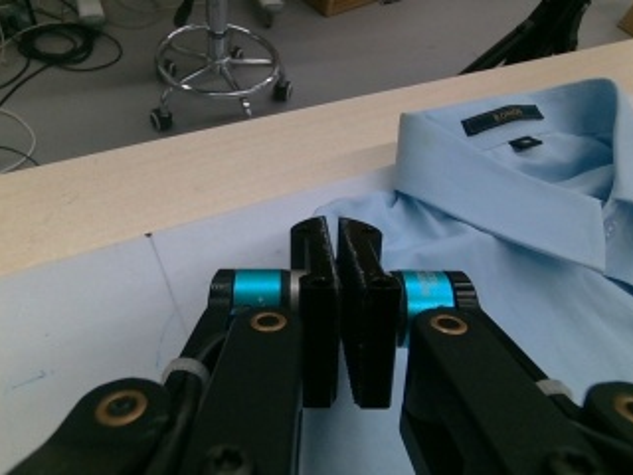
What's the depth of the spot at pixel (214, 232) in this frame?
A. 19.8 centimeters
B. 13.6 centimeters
A.
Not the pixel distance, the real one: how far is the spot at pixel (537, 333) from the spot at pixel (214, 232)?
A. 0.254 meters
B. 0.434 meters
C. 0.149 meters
C.
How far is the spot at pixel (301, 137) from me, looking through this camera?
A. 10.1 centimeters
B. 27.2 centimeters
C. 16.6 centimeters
B.
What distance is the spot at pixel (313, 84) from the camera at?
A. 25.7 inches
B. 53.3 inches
B.
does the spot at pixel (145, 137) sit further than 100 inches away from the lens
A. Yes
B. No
B.
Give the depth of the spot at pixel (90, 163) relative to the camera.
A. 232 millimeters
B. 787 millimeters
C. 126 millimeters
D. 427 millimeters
A.
